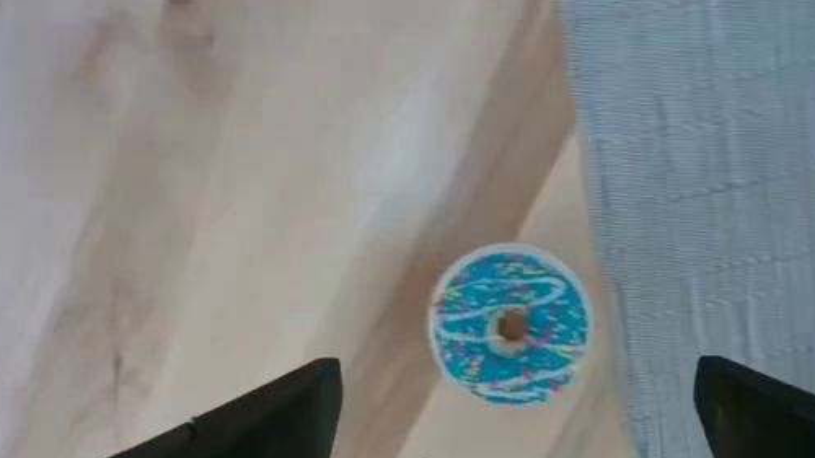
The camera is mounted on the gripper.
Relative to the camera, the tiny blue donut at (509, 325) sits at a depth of 15.7 centimeters.
